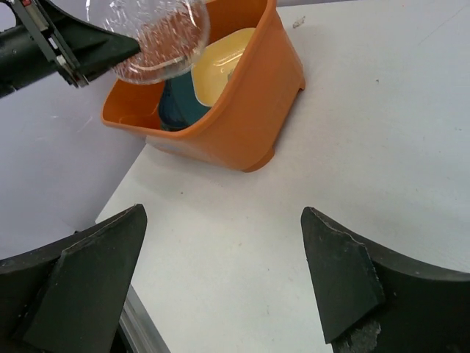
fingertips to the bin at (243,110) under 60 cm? yes
